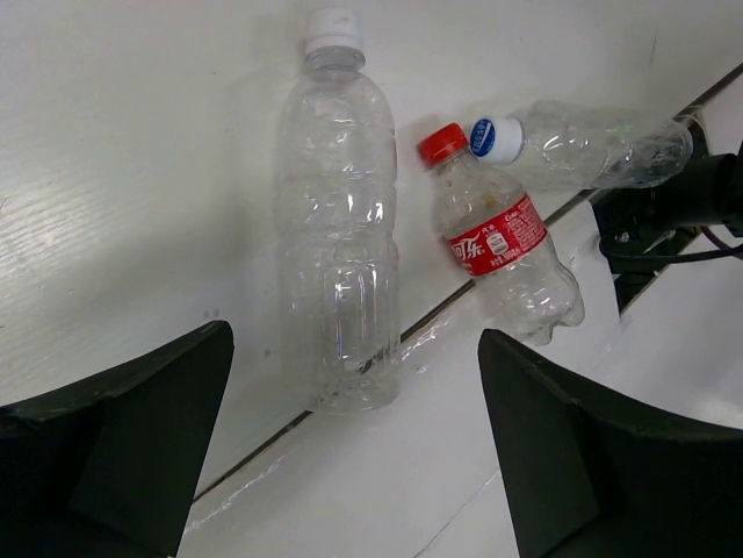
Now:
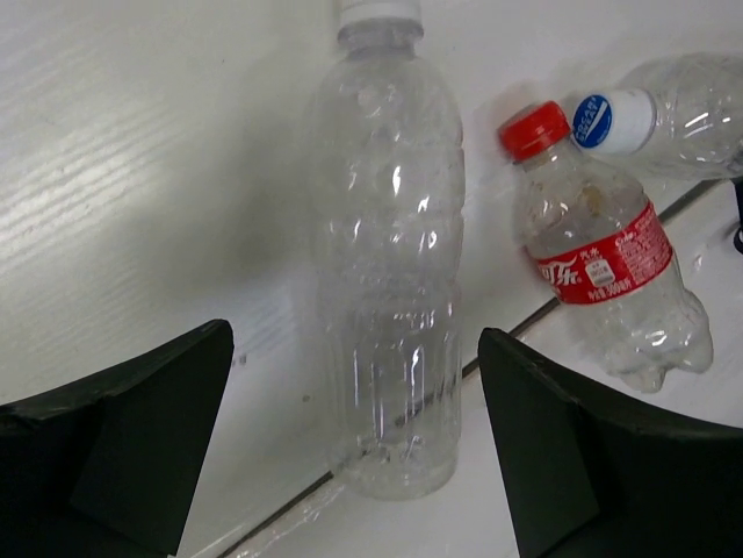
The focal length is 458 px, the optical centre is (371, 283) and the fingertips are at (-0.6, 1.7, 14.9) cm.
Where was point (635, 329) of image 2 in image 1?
[528, 290]
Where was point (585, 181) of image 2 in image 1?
[481, 178]
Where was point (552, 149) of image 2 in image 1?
[455, 156]
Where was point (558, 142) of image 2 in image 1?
[460, 151]
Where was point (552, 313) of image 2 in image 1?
[468, 292]
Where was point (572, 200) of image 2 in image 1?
[473, 192]
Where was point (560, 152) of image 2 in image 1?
[462, 159]
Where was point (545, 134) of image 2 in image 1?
[449, 144]
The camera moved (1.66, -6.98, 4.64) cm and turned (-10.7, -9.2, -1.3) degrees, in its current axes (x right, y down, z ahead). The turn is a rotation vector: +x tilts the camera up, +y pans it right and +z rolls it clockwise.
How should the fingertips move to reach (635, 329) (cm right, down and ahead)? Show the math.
Match in image 1: (528, 290)
Lens distortion: small
Without the rotation = (528, 290) rotated by (10.7, 9.2, 1.3) degrees = (620, 206)
Parallax in y = 206 - 329 = -123 px
Pixels from centre = 206 - 283 = -77 px
Depth = (focal length * move down - pixels from centre * move ahead) / parallax = (458 * (-6.98) - (-77) * 4.64) / (-123) = (-3196.84 - (-357.28)) / (-123) = -2839.56 / (-123) = 23.1 cm
Right of the camera ~ 13.5 cm
Down from the camera ~ 2.4 cm
Offset = (right, down, depth) - fingertips = (13.5, 2.4, 23.1) - (-0.6, 1.7, 14.9) = (14.1, 0.7, 8.2) cm
Would closing now pinch that exact spot? no
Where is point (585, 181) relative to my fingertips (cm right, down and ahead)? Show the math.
Match in image 1: (481, 178)
Lens distortion: small
Without the rotation = (481, 178) rotated by (10.7, 9.2, 1.3) degrees = (577, 77)
Parallax in y = 77 - 181 = -104 px
Pixels from centre = 77 - 283 = -206 px
Depth = (focal length * move down - pixels from centre * move ahead) / parallax = (458 * (-6.98) - (-206) * 4.64) / (-104) = (-3196.84 - (-955.84)) / (-104) = -2241 / (-104) = 21.5 cm
Right of the camera ~ 10.2 cm
Down from the camera ~ -4.8 cm
Offset = (right, down, depth) - fingertips = (10.2, -4.8, 21.5) - (-0.6, 1.7, 14.9) = (10.8, -6.5, 6.6) cm
Would closing now pinch that exact spot? no
